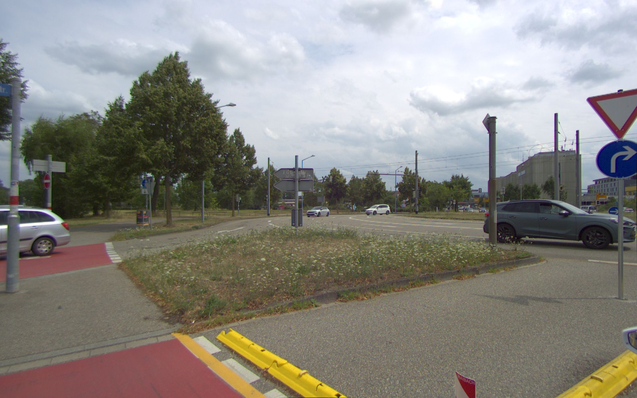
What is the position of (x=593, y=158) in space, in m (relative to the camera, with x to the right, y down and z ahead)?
(4.52, -0.69, 5.42)

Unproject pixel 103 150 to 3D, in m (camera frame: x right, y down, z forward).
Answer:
(-13.81, -3.14, 20.75)

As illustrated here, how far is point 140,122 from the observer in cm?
2321

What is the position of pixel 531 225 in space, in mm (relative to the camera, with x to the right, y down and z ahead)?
(7618, 823, 11803)

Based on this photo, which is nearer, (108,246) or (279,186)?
(108,246)

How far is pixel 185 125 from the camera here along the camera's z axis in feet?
73.3

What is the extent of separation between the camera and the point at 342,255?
7239 mm

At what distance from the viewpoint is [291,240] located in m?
11.9

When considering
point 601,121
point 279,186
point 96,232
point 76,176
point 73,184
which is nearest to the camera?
point 601,121

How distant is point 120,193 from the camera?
33151 millimetres

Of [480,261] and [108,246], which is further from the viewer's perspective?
[108,246]

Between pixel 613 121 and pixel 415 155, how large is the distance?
42.2m

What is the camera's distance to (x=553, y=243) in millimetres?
11244

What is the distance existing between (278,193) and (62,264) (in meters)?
58.4

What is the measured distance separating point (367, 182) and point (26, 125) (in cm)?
5712

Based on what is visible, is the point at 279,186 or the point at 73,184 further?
the point at 73,184

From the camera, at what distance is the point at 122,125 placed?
20.3 metres

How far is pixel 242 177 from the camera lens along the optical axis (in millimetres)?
44072

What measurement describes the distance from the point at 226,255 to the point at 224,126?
17.3 metres

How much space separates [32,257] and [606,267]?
49.1 feet

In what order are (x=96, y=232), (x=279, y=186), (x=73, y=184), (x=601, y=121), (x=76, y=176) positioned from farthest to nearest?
(x=73, y=184)
(x=76, y=176)
(x=96, y=232)
(x=279, y=186)
(x=601, y=121)

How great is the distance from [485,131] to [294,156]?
301 inches

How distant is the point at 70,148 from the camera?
109ft
